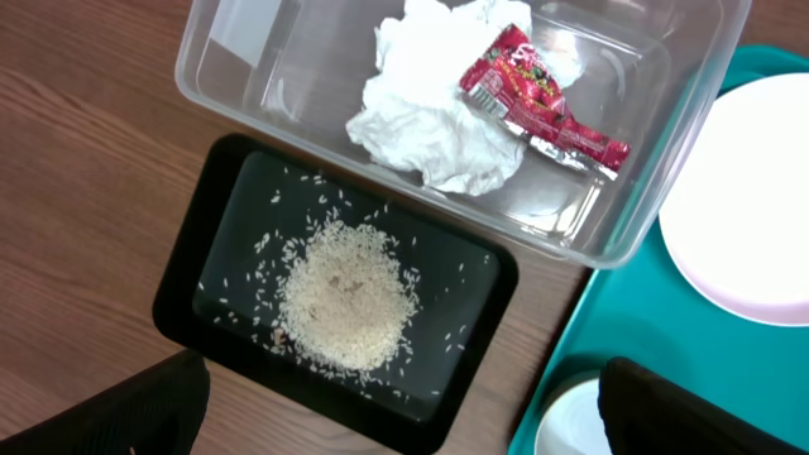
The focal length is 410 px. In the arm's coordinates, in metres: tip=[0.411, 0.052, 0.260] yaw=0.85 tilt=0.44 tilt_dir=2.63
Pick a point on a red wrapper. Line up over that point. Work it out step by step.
Red wrapper: at (510, 84)
Where the gripper would land: (434, 261)
Error right in the picture ~ 0.058 m
Error up in the picture ~ 0.140 m
Picture right, in the arm's axes = (cos(yaw), sin(yaw)) = (cos(0.85), sin(0.85)) = (0.660, 0.751)
Picture up, in the arm's axes = (-sin(yaw), cos(yaw)) = (-0.751, 0.660)
Move = error right * picture right + error up * picture up = 0.058 * (0.660, 0.751) + 0.140 * (-0.751, 0.660) = (-0.067, 0.136) m
New position = tip + move = (0.411, 0.052) + (-0.067, 0.136) = (0.344, 0.188) m
Length of the move = sqrt((-0.067)**2 + 0.136**2) = 0.152 m
Lined up before the move (within 0.02 m)? 0.152 >= 0.02, so no
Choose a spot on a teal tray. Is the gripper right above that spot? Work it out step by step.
Teal tray: at (645, 320)
Where the gripper would land: (434, 261)
Error right in the picture ~ 0.174 m
Error up in the picture ~ -0.047 m
Picture right, in the arm's axes = (cos(yaw), sin(yaw)) = (cos(0.85), sin(0.85)) = (0.660, 0.751)
Picture up, in the arm's axes = (-sin(yaw), cos(yaw)) = (-0.751, 0.660)
Move = error right * picture right + error up * picture up = 0.174 * (0.660, 0.751) + (-0.047) * (-0.751, 0.660) = (0.150, 0.100) m
New position = tip + move = (0.411, 0.052) + (0.150, 0.100) = (0.561, 0.152) m
Length of the move = sqrt(0.150**2 + 0.100**2) = 0.180 m
Lined up (within 0.02 m)? 0.180 >= 0.02, so no
